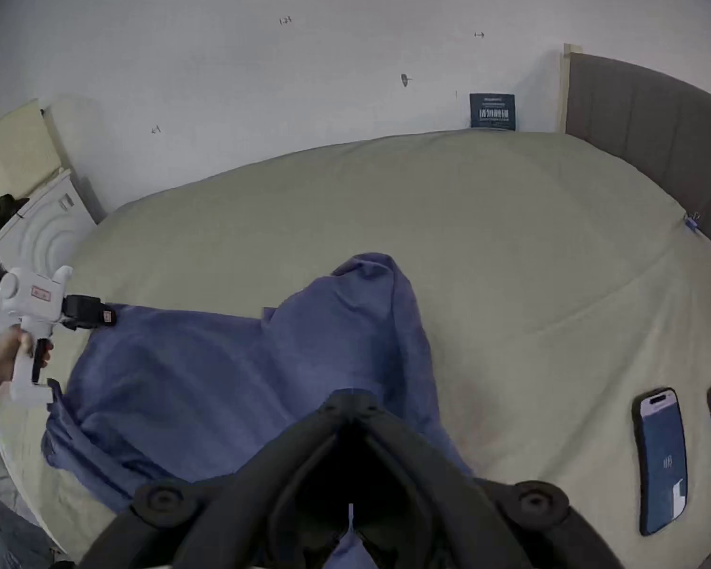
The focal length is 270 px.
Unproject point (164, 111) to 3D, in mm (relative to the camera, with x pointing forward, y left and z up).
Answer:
(730, 748, 665)

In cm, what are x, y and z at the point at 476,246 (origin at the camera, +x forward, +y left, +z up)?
(33.9, -16.5, 5.1)

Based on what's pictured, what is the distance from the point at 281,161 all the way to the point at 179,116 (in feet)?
1.667

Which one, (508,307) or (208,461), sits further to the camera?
(508,307)

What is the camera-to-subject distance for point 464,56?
0.618 meters

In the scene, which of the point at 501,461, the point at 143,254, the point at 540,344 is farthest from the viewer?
the point at 143,254

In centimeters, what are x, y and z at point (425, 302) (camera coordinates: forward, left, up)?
(29.4, -7.8, -2.0)

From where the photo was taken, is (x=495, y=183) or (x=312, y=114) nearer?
(x=495, y=183)

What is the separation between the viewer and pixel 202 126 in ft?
2.606

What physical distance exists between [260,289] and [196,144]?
2.920ft

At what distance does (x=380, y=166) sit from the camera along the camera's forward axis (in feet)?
1.928

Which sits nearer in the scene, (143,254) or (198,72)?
(143,254)

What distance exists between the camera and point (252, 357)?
9.54 inches

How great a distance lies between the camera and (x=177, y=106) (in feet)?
2.378

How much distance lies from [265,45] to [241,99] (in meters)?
0.209

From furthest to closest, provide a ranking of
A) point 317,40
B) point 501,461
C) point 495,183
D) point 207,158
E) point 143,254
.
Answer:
point 207,158 > point 317,40 > point 143,254 > point 495,183 > point 501,461

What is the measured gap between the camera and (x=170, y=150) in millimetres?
849

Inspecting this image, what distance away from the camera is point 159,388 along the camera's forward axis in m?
0.241

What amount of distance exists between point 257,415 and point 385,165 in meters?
0.569

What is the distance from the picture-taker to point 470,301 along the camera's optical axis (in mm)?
283

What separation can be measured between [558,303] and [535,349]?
0.237 feet

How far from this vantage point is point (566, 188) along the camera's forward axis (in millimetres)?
394

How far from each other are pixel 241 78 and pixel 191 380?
94.1cm
